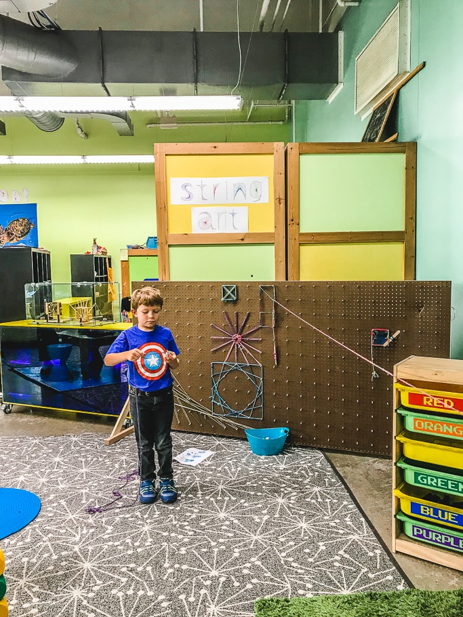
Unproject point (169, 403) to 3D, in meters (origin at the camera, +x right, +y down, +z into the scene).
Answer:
(-0.40, 0.61, 2.72)

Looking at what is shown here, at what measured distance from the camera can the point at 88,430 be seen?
13.0 feet

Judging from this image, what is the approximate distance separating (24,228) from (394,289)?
27.7 ft

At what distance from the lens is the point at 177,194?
12.0 ft

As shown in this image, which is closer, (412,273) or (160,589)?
(160,589)

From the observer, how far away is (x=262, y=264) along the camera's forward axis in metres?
3.72

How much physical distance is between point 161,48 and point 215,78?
756mm

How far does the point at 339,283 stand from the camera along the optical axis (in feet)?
10.8

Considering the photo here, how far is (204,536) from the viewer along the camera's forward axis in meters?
2.25

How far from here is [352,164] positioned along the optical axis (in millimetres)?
3533

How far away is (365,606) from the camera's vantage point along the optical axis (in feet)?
5.64

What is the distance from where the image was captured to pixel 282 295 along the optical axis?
136 inches

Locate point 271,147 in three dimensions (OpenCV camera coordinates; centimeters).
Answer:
(34, -137, 359)

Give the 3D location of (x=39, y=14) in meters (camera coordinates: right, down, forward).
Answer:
(-2.34, -3.59, 5.15)

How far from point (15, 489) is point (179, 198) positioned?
2.53 metres

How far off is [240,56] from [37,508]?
5.38 m

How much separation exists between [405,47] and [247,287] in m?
2.42

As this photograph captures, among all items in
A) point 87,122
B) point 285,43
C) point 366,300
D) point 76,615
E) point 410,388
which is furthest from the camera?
point 87,122

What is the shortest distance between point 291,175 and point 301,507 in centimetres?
255

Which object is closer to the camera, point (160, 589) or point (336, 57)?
point (160, 589)

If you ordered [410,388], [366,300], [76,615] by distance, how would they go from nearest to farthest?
[76,615] < [410,388] < [366,300]

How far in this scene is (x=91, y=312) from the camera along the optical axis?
4.31 meters
